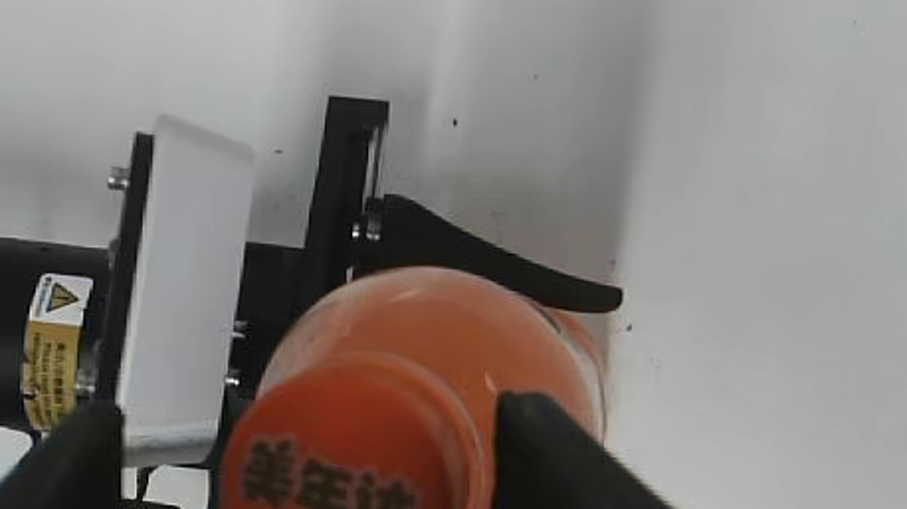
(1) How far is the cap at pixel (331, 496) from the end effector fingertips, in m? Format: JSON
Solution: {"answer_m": 0.008}
